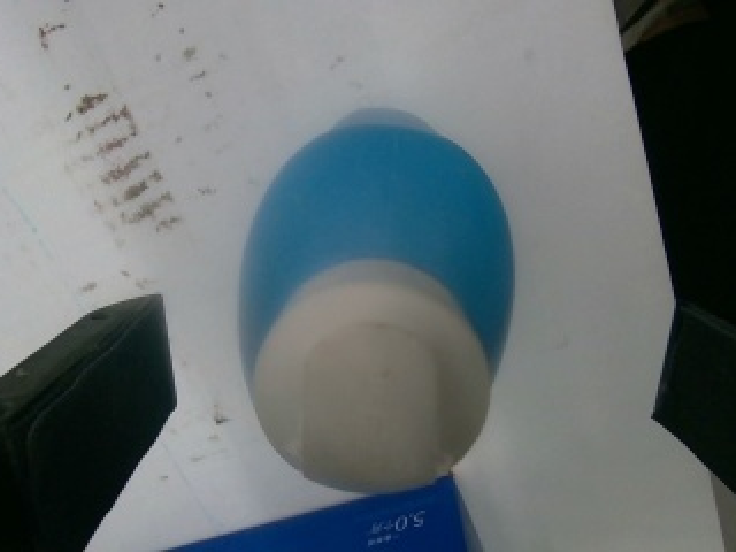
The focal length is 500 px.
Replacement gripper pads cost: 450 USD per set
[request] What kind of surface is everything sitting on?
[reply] It's a flat white surface with some dark brownish marks on it.
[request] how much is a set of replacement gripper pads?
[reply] 450 USD per set
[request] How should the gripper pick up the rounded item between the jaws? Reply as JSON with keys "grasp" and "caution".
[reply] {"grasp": "close the jaws on its left and right sides", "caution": "use moderate force, the smooth curved sides could slip"}
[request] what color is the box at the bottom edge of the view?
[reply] The box at the bottom edge is blue.
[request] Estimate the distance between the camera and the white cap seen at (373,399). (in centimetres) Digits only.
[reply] 5.8
